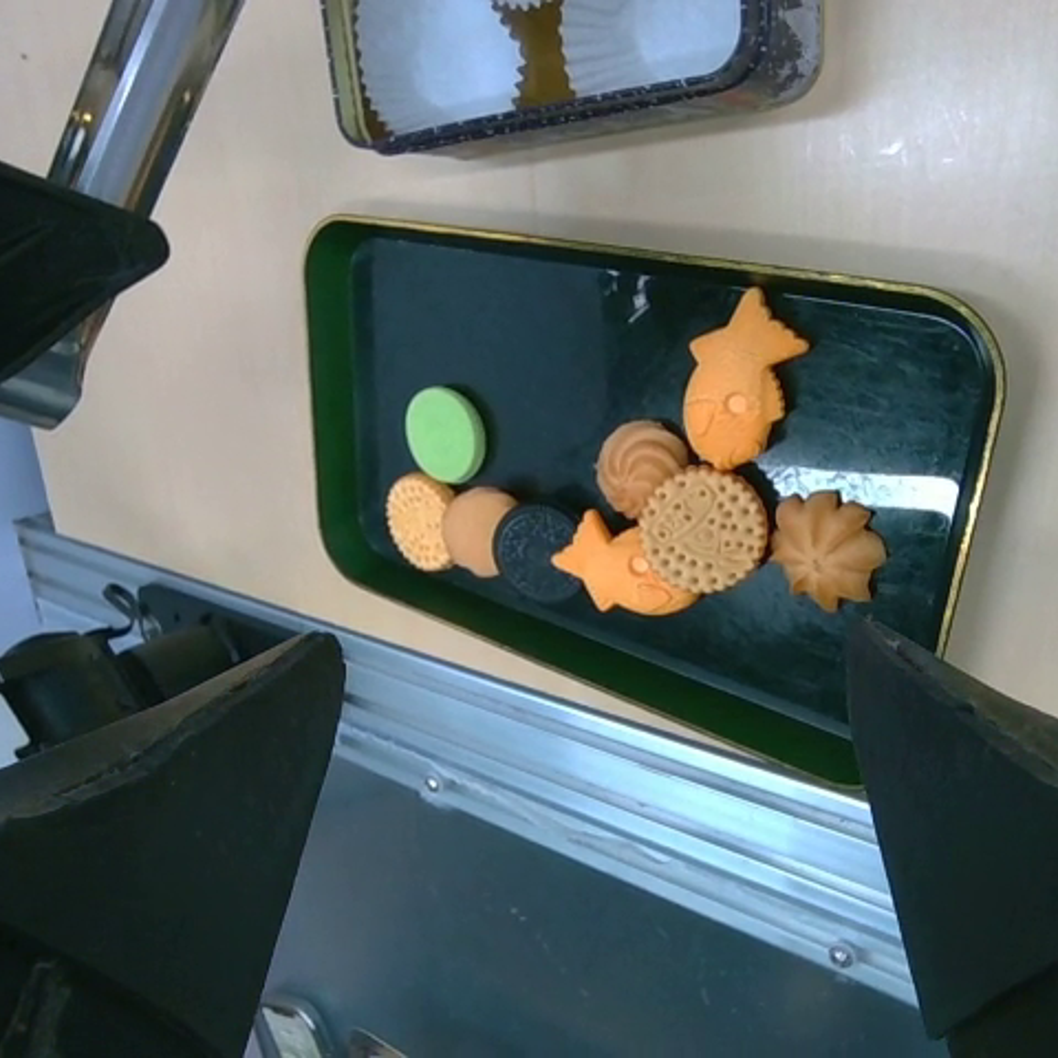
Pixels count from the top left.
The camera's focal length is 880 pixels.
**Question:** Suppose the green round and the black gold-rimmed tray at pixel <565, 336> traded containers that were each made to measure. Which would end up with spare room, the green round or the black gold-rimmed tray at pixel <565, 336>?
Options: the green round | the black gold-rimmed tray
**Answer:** the green round

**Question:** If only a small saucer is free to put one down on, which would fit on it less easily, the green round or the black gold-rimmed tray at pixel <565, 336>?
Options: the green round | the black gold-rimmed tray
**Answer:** the black gold-rimmed tray

